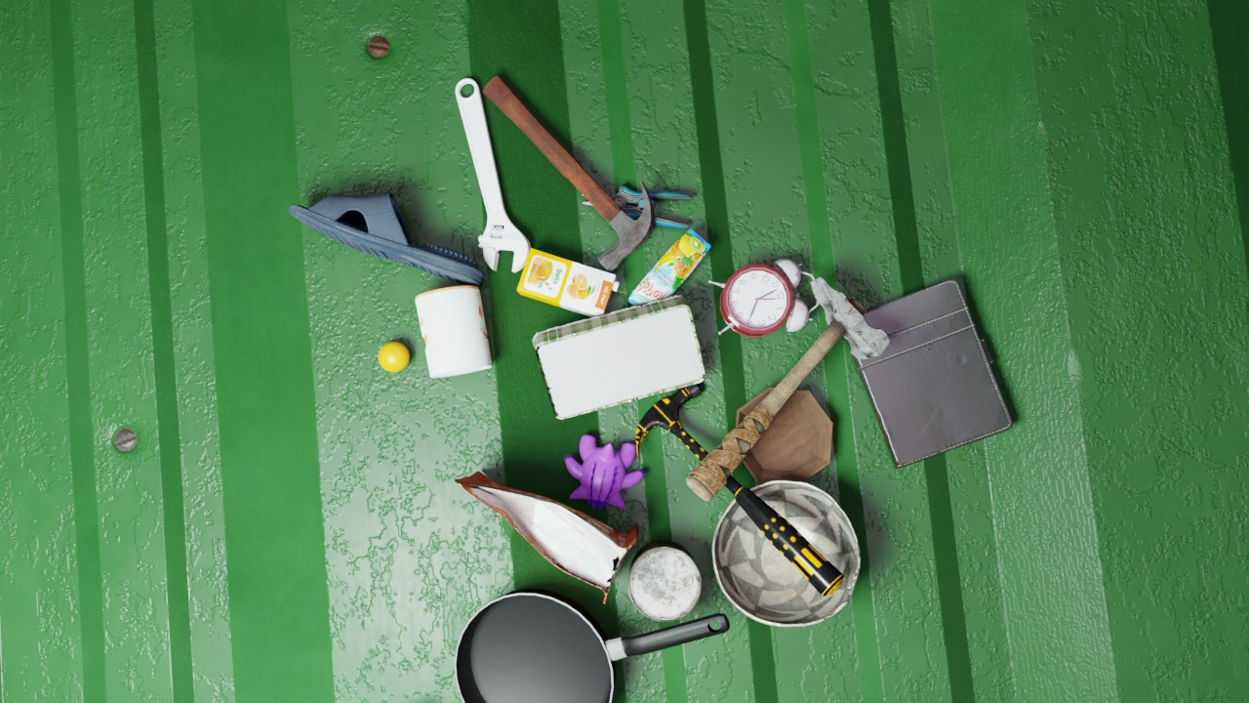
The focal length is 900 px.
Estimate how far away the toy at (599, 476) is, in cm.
114.4
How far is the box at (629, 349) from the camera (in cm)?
114.2
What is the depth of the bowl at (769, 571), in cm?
111.7
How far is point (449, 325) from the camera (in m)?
1.106
